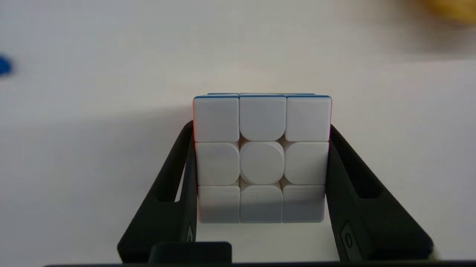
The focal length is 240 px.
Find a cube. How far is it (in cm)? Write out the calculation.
Position in the image: (215, 106)
Opposite edges: (215, 94), (216, 141)
Apparent span = √((216 - 215)² + (141 - 94)²) = 47 px
Physical span ≈ 2.1 cm
Distance = focal length · physical span / apparent span = 240 · 2.1 / 47 = 10.7 cm
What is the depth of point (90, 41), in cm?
17.5
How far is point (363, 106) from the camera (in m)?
0.208
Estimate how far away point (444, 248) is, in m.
0.229
